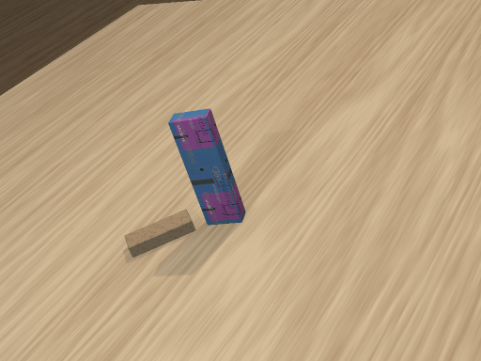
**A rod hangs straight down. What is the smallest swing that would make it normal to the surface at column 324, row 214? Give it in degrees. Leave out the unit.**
0

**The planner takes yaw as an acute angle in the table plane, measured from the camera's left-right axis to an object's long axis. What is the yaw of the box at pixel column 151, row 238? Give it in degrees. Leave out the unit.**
19

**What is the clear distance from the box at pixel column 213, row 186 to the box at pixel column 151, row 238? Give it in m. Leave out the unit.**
0.011

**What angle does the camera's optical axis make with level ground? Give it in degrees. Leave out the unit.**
32

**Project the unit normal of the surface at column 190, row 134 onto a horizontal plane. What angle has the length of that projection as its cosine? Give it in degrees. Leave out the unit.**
0

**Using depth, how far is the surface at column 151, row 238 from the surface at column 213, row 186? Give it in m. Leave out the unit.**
0.069

